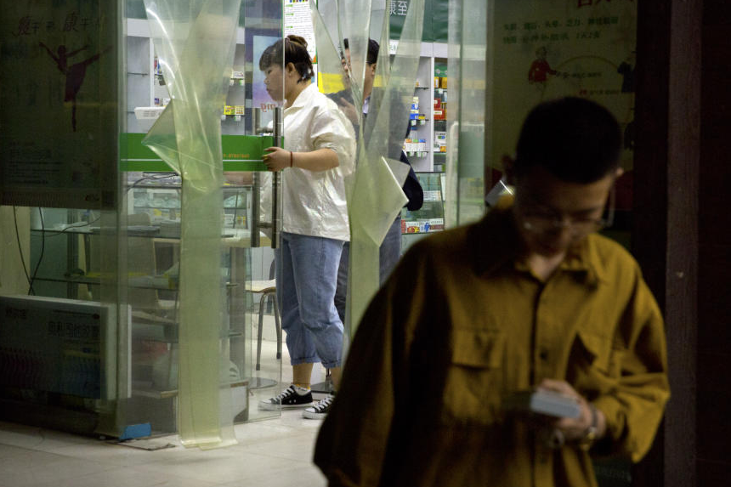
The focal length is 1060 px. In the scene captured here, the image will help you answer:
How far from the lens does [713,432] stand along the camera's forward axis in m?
3.19

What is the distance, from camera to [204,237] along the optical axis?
15.1 feet

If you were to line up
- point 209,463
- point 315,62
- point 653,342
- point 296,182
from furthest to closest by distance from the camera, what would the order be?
1. point 315,62
2. point 296,182
3. point 209,463
4. point 653,342

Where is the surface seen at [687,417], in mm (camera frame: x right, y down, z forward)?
(955, 518, 3166)

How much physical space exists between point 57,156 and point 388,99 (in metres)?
1.56

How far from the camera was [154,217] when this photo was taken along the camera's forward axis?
4.80 metres

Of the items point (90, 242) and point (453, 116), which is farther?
point (90, 242)

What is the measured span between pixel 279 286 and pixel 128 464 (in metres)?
1.35

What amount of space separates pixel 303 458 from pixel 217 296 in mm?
792

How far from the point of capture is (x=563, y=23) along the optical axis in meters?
3.42

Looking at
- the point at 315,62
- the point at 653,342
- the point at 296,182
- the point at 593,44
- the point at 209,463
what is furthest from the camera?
the point at 315,62

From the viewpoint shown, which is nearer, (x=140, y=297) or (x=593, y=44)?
(x=593, y=44)

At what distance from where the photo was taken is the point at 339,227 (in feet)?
17.2

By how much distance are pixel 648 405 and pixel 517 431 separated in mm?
219

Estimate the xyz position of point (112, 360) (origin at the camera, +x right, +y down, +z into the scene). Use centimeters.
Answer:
(-114, 53, 478)

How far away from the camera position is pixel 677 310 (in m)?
3.10

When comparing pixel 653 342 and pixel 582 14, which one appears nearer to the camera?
pixel 653 342

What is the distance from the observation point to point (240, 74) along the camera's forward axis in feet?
17.1

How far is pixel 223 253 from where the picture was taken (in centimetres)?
491

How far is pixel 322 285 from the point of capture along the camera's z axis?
17.1 ft

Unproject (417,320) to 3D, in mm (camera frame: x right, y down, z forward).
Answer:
(76, 112, 1545)

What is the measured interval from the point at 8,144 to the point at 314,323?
1717 millimetres

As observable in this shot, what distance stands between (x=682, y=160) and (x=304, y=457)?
2.18 m
